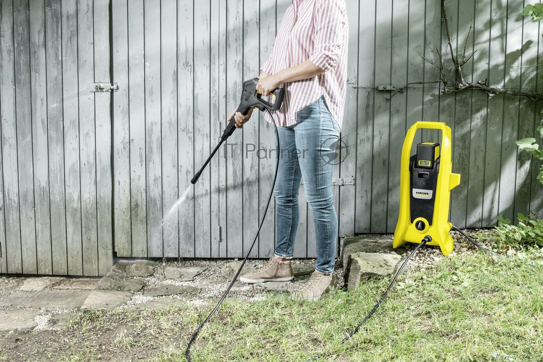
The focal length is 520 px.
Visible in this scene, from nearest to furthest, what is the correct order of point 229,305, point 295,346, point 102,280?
point 295,346 → point 229,305 → point 102,280

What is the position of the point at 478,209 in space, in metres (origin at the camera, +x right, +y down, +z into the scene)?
(1.33, 0.18, 3.31)

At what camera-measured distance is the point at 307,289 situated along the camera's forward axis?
101 inches

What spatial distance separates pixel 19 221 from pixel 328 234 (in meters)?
2.03

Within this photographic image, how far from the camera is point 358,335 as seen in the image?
209 centimetres

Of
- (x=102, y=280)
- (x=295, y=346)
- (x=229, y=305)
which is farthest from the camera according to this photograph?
(x=102, y=280)

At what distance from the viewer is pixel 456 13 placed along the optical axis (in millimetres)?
3114

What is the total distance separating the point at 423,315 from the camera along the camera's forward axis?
2210mm

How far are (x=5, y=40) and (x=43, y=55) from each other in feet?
0.78

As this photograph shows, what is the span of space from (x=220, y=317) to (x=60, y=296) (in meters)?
1.13

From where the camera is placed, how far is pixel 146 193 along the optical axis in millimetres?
3325

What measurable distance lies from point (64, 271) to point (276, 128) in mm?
1821

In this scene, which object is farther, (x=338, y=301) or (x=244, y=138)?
(x=244, y=138)

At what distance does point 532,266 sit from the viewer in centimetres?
251

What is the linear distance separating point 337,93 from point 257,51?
0.92 m

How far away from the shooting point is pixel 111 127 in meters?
3.24

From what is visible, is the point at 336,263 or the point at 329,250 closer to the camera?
the point at 329,250

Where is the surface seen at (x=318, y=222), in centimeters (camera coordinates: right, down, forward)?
(23, 20, 254)

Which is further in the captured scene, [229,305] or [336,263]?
[336,263]

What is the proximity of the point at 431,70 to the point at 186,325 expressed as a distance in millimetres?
2071

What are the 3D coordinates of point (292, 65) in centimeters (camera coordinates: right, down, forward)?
(10, -55, 242)

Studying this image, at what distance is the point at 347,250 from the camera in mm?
3027

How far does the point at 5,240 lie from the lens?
3.37 m
